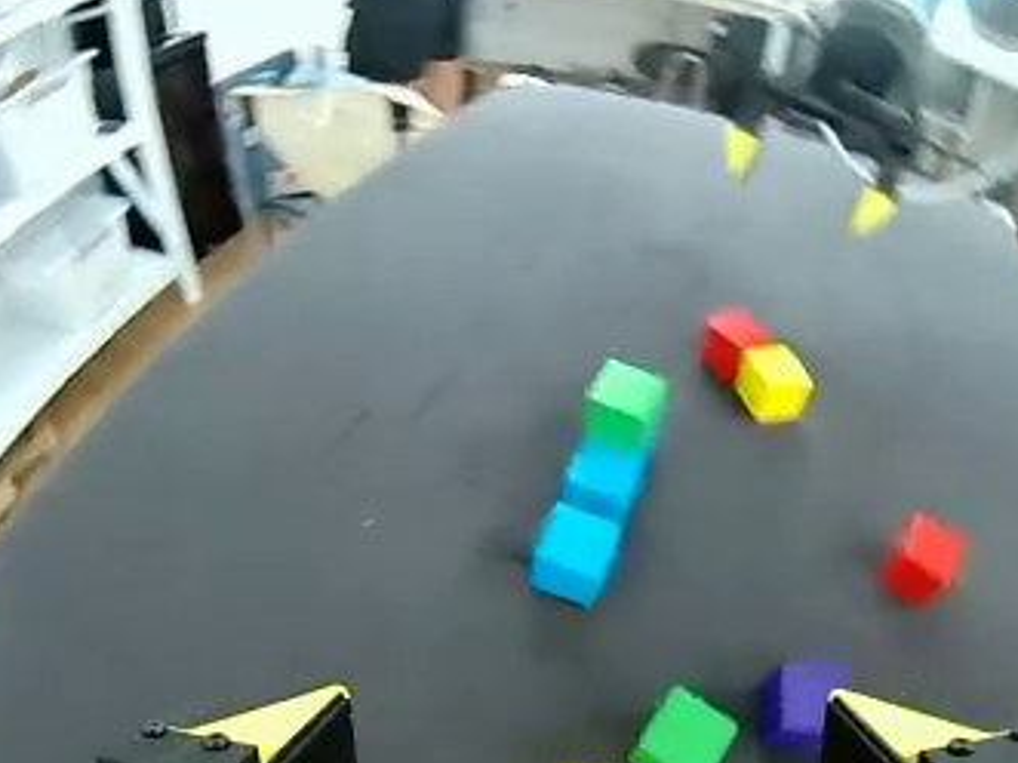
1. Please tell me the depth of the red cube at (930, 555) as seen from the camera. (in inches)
11.5
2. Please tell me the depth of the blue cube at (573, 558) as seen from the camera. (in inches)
11.0
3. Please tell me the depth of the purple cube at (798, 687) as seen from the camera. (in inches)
9.7
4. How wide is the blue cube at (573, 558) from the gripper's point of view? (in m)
0.034
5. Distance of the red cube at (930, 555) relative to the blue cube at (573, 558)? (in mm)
180
